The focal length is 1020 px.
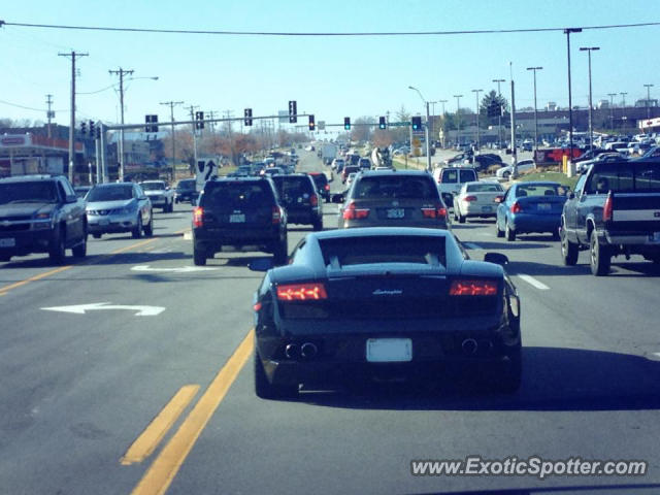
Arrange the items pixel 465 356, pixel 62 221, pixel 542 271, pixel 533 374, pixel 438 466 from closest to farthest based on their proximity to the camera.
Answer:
1. pixel 438 466
2. pixel 465 356
3. pixel 533 374
4. pixel 542 271
5. pixel 62 221

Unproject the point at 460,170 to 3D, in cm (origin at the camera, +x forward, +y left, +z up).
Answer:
(4588, -584, 344)

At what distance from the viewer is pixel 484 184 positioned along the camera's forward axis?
36750 millimetres

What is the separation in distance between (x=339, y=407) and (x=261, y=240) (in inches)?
520

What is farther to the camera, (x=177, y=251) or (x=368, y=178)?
(x=177, y=251)

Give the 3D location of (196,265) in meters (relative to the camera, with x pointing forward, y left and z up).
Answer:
(21.45, 2.80, -0.38)

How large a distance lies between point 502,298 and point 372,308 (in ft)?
3.27

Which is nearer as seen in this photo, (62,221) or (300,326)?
(300,326)

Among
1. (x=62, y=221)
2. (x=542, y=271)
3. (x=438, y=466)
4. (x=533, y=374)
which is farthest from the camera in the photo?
(x=62, y=221)

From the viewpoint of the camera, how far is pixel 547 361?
9.78 m

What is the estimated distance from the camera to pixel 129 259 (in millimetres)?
24000

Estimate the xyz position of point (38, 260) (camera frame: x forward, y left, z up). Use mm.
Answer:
(24906, 7080, -313)

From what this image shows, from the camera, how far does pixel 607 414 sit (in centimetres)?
761

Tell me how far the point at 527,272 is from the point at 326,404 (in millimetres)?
11240

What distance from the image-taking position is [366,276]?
25.2 feet

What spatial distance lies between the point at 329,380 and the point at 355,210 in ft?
36.3

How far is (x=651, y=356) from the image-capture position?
10.0 metres

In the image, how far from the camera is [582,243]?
1873 cm

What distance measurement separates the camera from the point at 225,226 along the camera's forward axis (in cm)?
2095

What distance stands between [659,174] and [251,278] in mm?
7425

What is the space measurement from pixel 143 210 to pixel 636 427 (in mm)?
26799

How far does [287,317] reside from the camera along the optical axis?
7.71 m

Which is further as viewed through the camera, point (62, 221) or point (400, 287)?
point (62, 221)
